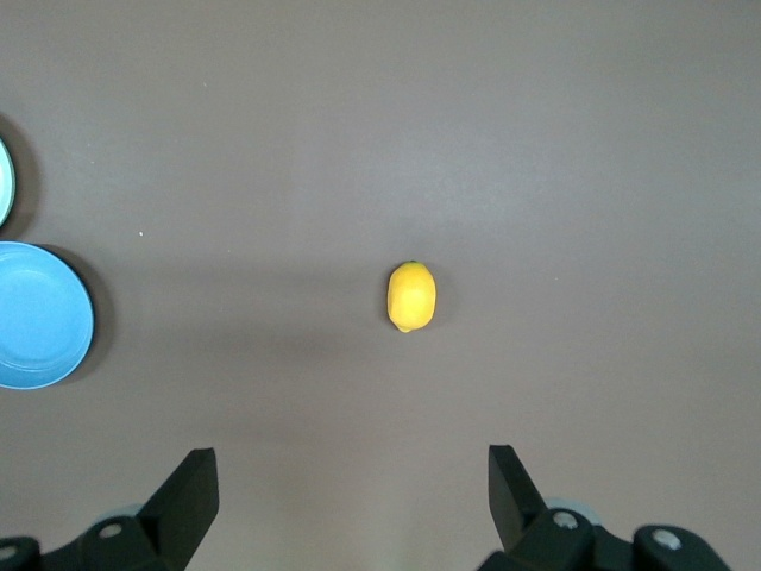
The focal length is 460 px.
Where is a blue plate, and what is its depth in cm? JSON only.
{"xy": [36, 315], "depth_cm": 61.0}
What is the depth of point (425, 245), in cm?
61.1
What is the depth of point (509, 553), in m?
0.09
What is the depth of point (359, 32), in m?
0.57
